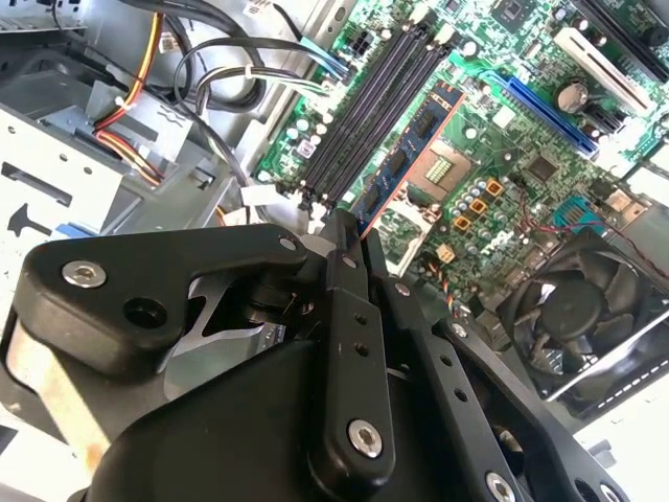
Is the spot at (166,242) farther from the camera than the spot at (174,59), or is it the other way around? -> The spot at (174,59) lies farther out.
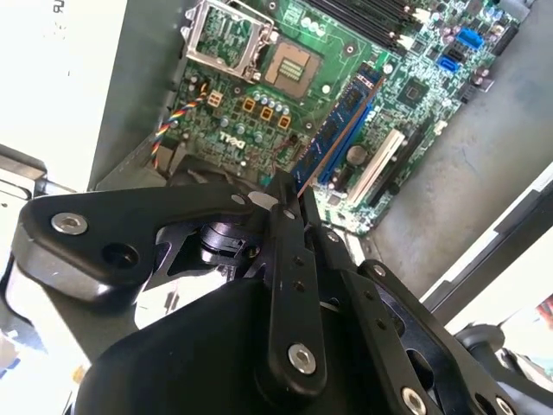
Is the spot at (28,108) farther from the camera than the spot at (340,328), or is it the other way around? -> The spot at (28,108) lies farther out.
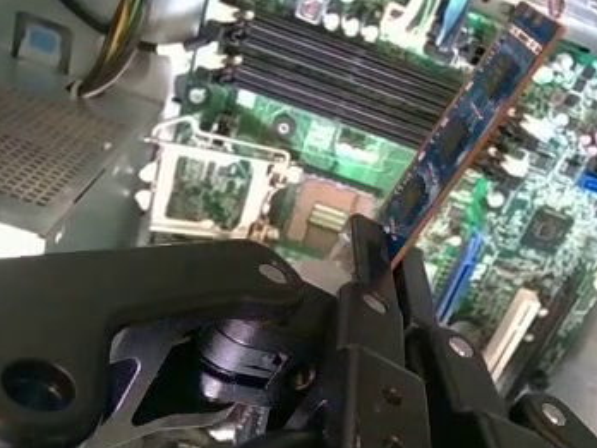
Is the spot at (412,224) farther from the camera than the spot at (205,351), or is it the other way around? -> The spot at (412,224) lies farther out.
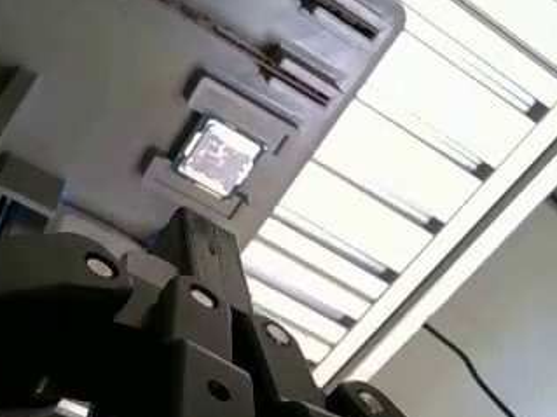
Is the spot at (100,28) farther from the camera than the spot at (32,398), or is it the other way around? -> The spot at (100,28) lies farther out.
